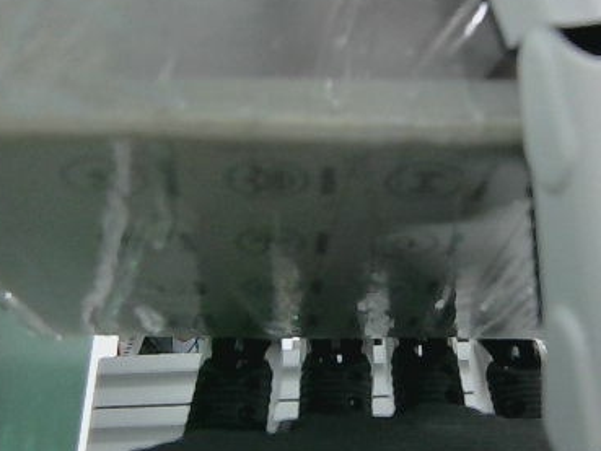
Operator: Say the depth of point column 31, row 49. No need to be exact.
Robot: approx. 4in
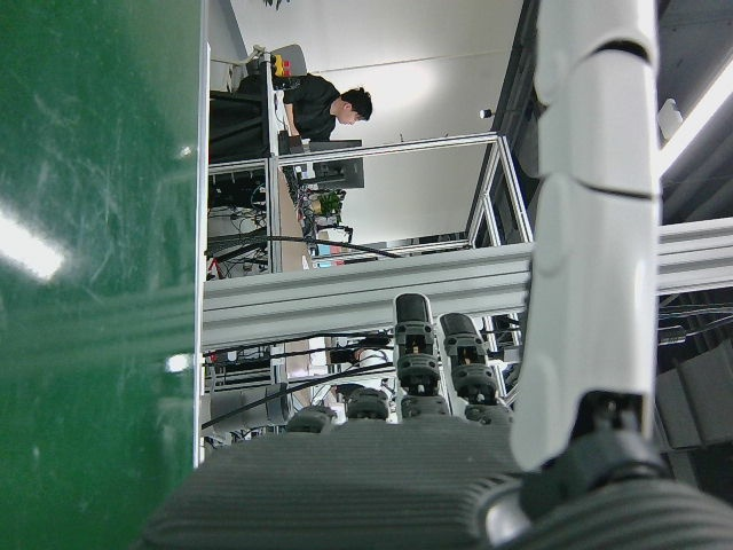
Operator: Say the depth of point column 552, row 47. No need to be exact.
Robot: approx. 3in
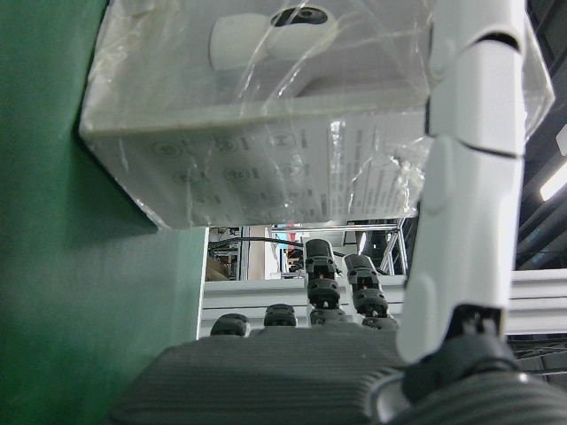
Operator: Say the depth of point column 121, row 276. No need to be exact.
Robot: approx. 6in
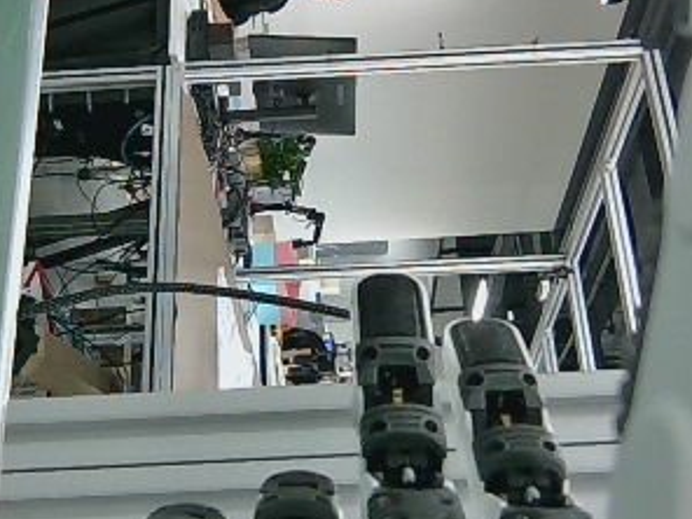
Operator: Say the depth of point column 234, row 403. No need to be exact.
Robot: approx. 17in
